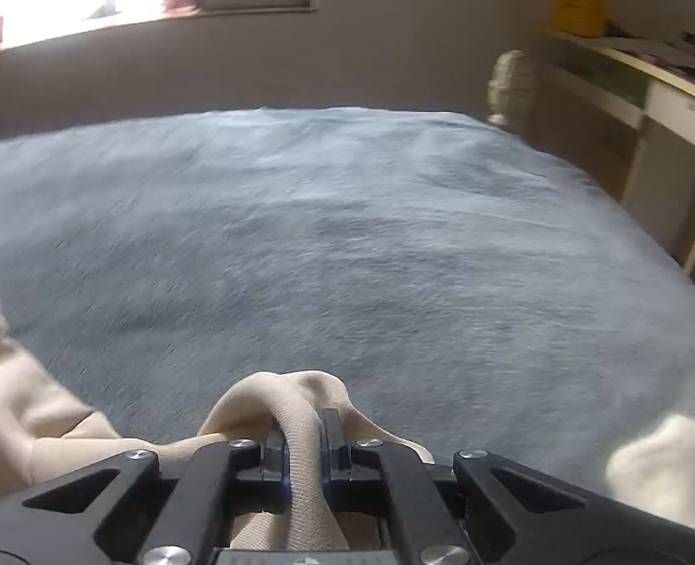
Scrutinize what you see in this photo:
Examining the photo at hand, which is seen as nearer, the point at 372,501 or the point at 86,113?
the point at 372,501

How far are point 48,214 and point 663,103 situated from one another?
1.22 meters

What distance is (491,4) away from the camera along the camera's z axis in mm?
1222

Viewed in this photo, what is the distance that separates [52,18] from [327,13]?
1.37m

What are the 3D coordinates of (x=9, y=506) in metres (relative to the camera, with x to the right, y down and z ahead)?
(-0.054, 0.036, 0.056)

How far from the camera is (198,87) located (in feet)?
4.29

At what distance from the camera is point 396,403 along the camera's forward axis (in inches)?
11.20

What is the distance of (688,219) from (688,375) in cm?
80.9

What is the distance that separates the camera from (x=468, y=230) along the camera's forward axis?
18.30 inches

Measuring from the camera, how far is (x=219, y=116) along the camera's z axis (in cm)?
72.9

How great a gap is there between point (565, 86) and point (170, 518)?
1.50 meters

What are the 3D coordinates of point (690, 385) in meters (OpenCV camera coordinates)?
(0.289, 0.080, 0.316)

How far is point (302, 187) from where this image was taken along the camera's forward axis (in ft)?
1.67

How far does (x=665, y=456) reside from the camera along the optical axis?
0.21 metres

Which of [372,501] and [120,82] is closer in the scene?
[372,501]

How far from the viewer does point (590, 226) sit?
0.52 metres

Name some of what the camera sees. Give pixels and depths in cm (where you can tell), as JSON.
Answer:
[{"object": "window sill", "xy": [119, 23]}, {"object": "desk", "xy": [681, 112], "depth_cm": 83.5}, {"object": "bed cover", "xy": [311, 226], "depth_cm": 44.5}]

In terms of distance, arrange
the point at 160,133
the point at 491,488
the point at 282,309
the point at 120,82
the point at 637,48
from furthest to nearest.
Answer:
the point at 120,82
the point at 637,48
the point at 160,133
the point at 282,309
the point at 491,488
